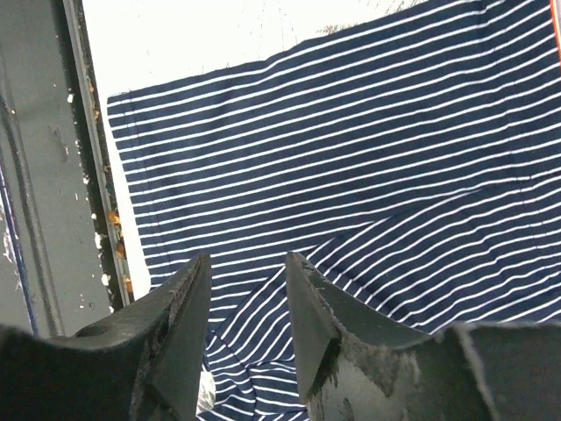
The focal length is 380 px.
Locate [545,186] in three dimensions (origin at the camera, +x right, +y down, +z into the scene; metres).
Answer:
(0.131, -0.012, 0.198)

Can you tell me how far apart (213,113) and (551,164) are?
0.572ft

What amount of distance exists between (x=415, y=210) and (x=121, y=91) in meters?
0.178

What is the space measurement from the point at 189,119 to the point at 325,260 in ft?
0.360

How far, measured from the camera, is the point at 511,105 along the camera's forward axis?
0.195 meters

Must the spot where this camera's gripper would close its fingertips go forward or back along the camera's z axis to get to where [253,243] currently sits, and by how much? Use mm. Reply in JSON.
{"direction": "forward", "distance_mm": 70}

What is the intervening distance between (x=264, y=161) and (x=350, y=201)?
52 millimetres

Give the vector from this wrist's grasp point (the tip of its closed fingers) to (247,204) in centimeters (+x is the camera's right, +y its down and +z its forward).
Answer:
(-0.6, -2.3, 6.7)

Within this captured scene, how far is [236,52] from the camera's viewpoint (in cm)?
20.4

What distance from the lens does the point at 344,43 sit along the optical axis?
19.8 centimetres

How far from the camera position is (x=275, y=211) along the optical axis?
0.215 metres

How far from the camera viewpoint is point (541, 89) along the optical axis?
192 mm

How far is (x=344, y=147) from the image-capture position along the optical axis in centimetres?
20.6

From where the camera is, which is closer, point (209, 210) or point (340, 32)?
point (340, 32)

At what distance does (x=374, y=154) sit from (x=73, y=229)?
188 millimetres

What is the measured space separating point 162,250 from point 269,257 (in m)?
0.066

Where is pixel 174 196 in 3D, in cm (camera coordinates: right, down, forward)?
(-6.2, -0.9, 21.9)

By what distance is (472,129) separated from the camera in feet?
0.651

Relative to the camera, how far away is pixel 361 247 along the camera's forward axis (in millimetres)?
211

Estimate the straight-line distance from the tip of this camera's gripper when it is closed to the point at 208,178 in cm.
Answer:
8.3

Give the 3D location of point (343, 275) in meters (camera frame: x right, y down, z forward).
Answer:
(0.034, 0.036, 0.212)

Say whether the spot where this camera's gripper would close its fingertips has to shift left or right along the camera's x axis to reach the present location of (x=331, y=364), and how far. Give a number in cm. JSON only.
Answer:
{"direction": "right", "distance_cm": 2.2}

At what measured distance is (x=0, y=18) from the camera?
211mm
